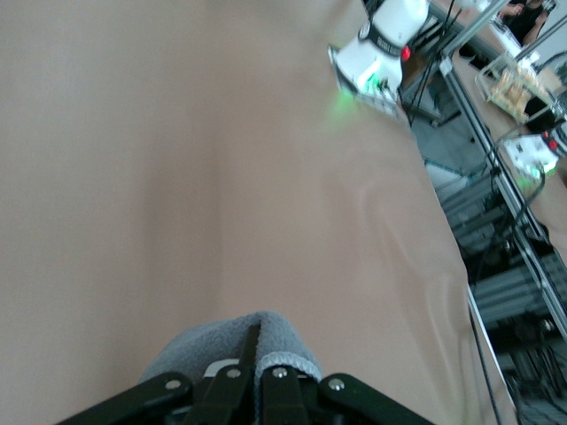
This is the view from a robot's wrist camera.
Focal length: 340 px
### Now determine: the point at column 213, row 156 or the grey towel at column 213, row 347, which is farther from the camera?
The point at column 213, row 156.

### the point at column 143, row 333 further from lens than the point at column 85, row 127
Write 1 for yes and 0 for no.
0

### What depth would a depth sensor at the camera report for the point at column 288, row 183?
Approx. 63.6 cm.

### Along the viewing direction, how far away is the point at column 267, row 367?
Approx. 12.2 cm.

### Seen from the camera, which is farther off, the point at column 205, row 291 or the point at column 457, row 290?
The point at column 457, row 290.

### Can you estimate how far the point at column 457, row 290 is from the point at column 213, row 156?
Approx. 59.1 cm.

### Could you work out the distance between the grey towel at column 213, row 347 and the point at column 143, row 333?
Approx. 26.7 cm.

